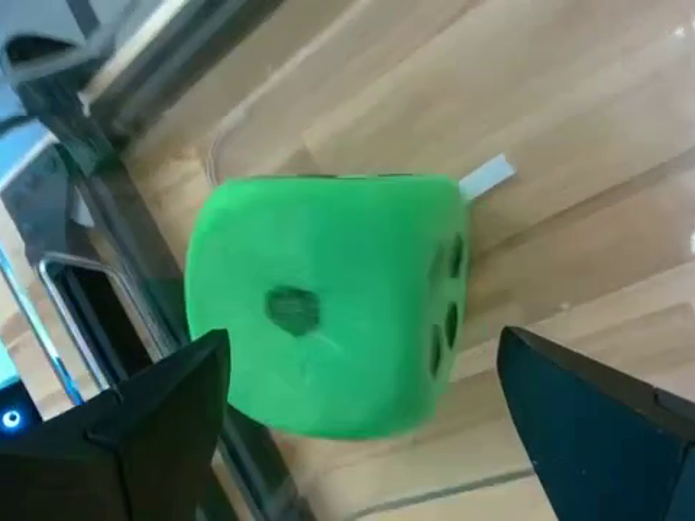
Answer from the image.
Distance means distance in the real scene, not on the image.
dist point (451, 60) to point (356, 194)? 0.091 m.
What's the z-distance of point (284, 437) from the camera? 0.256 m.
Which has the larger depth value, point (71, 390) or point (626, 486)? Point (71, 390).
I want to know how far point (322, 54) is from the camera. 0.203 m.
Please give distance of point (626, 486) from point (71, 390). 0.352 m.
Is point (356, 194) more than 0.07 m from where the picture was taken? Yes.
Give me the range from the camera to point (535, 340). 0.099 m.
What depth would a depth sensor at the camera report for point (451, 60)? 0.184 m.
